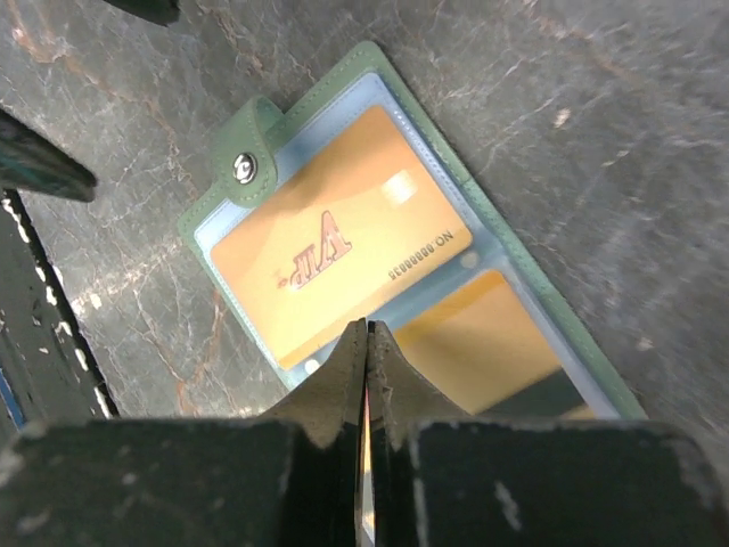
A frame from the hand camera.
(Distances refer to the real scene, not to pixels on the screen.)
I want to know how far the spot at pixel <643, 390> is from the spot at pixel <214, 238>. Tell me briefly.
The distance is about 15.5 cm.
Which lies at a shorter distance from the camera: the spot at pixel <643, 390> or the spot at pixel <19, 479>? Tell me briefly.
The spot at pixel <19, 479> is closer.
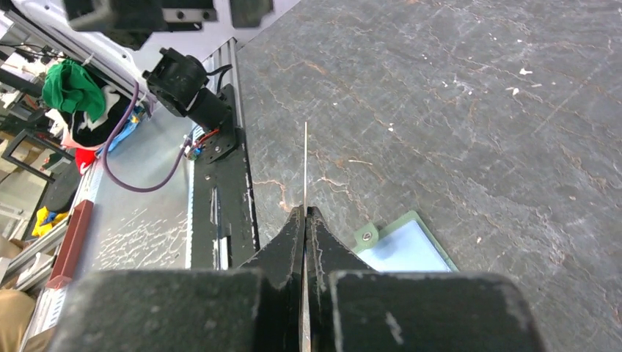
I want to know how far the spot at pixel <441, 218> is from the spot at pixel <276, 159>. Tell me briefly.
The distance is about 25.1 cm.
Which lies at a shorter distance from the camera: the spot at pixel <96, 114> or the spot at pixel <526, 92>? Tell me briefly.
The spot at pixel <526, 92> is closer.
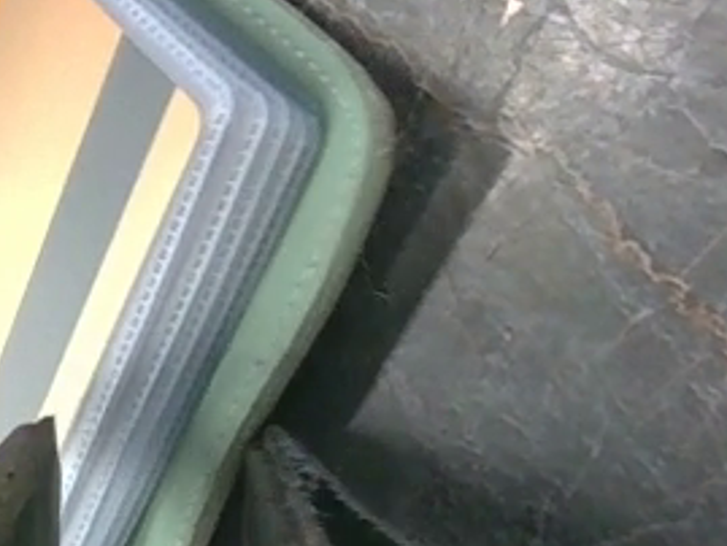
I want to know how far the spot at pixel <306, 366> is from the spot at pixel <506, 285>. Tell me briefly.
The distance is about 3.1 cm.
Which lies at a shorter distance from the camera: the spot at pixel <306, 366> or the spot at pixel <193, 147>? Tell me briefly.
The spot at pixel <193, 147> is closer.
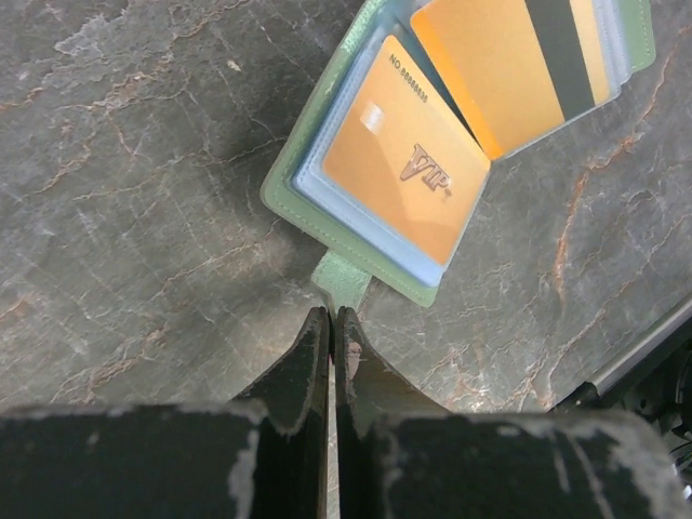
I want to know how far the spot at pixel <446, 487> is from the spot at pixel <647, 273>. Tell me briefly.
The distance is about 32.8 cm.
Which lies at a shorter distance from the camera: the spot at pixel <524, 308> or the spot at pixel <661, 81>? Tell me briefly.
The spot at pixel <524, 308> is closer.
